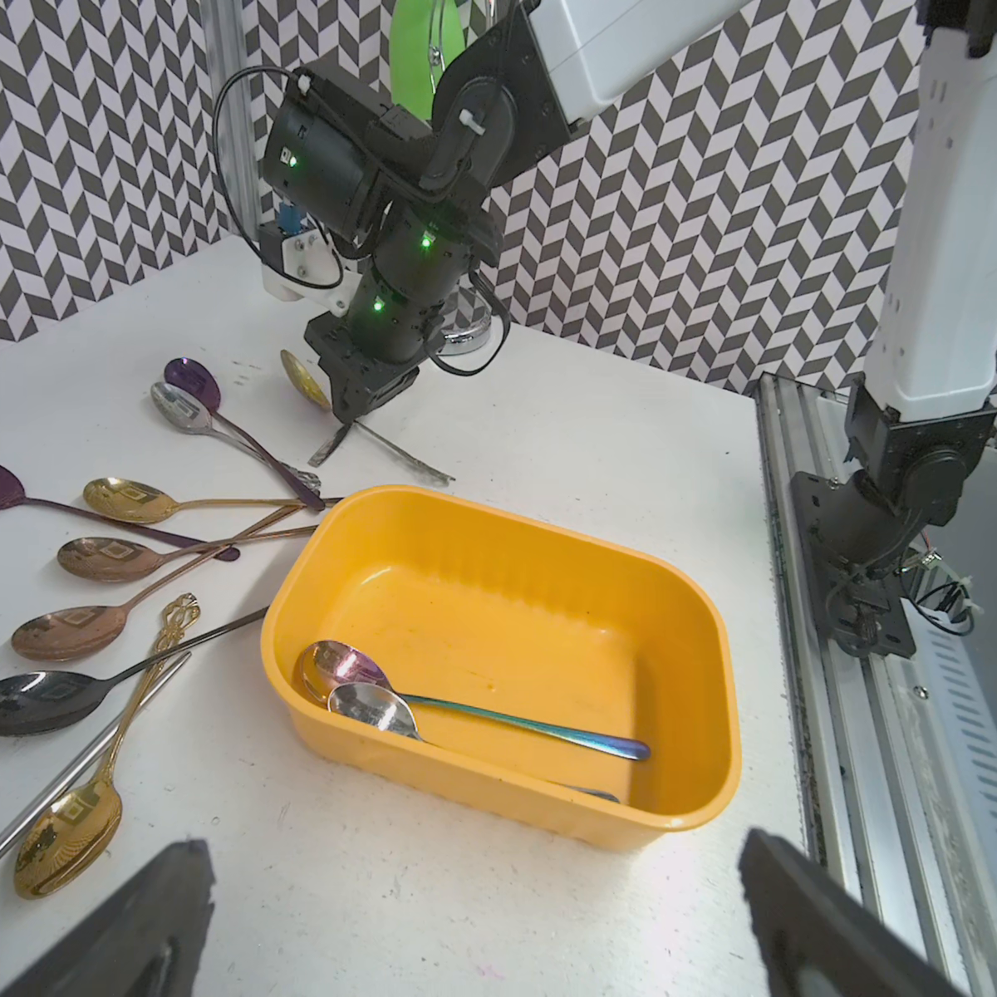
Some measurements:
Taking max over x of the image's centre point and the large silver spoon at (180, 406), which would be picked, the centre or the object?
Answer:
the centre
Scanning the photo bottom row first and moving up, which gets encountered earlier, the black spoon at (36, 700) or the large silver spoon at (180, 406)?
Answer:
the black spoon
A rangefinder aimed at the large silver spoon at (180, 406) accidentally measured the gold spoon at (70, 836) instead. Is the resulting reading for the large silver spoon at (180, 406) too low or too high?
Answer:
too low
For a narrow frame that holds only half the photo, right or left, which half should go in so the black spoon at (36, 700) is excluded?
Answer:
right
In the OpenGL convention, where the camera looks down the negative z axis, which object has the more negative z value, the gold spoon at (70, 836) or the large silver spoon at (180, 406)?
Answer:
the large silver spoon
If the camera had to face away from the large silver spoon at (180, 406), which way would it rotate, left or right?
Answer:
right
